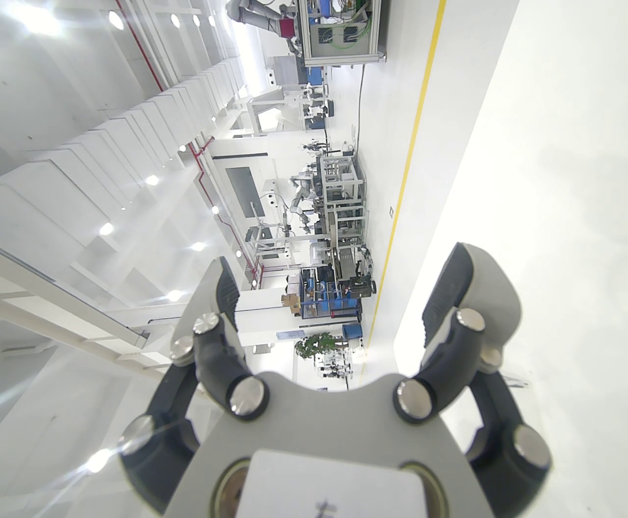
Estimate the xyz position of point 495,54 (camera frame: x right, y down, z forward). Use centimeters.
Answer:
(78.9, -90.9, 105.8)

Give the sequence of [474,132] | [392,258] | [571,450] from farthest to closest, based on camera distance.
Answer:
[392,258] → [474,132] → [571,450]

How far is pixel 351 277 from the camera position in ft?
15.142

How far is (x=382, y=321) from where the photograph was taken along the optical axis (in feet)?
12.592

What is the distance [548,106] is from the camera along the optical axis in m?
0.207

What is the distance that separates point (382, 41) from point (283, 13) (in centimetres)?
115.0

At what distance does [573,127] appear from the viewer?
0.190 m

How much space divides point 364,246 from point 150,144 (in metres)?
4.050

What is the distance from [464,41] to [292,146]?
5.295 meters

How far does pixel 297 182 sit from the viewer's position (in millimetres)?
4961

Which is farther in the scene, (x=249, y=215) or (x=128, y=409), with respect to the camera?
(x=249, y=215)

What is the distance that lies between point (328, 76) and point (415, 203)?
601.3 centimetres

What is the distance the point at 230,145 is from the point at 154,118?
103.37 inches

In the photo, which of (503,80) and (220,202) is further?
(220,202)

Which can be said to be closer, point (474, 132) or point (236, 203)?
point (474, 132)

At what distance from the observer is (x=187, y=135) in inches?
158.39

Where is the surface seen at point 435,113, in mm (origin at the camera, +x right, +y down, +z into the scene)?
(764, -955, 1616)

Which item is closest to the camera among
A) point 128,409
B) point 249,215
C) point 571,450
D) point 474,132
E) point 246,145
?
point 571,450

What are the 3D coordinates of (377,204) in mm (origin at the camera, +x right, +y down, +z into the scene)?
(714, -609, 3502)

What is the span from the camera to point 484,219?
0.306 m

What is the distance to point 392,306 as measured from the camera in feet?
10.407

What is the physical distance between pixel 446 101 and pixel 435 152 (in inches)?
12.70

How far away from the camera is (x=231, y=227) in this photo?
6.499 m
